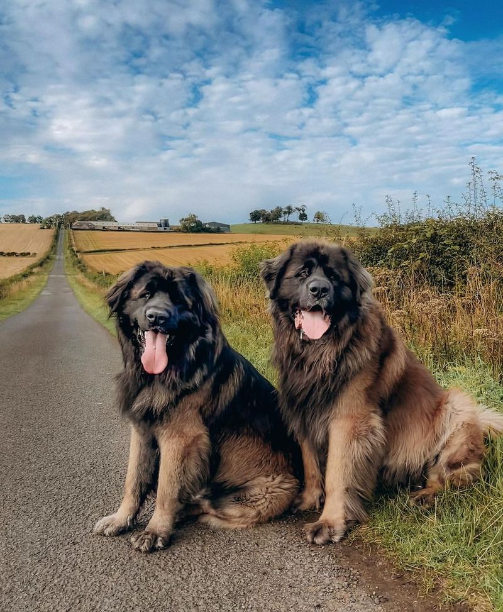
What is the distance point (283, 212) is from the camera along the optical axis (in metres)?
48.7

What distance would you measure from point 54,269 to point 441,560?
69.3 meters

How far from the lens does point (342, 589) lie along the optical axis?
2.51m

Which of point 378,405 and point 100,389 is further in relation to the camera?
point 100,389

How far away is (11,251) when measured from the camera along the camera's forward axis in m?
79.3

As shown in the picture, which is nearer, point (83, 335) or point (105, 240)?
point (83, 335)

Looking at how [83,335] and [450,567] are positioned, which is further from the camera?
[83,335]

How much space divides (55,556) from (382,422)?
2232 mm

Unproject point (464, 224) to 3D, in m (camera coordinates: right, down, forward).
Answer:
(4.31, -1.64, 9.49)

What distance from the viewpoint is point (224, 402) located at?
3.26m

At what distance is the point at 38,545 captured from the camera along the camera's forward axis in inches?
116

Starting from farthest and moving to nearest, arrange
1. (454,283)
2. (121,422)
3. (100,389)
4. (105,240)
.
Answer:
1. (105,240)
2. (454,283)
3. (100,389)
4. (121,422)

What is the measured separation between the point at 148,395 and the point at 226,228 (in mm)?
64497

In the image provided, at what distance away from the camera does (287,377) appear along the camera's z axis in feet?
11.5

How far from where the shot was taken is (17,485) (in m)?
3.85

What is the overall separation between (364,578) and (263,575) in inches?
22.2

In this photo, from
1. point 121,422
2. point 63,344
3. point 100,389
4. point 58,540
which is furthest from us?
point 63,344

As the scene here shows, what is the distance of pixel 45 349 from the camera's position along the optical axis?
35.4 ft

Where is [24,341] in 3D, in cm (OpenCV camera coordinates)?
(-591, 91, 1218)

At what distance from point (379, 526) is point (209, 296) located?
6.20 feet

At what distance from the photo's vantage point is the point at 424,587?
249 cm

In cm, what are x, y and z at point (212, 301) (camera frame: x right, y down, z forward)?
(-28, -3, 334)

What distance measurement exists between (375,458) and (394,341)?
0.83 meters
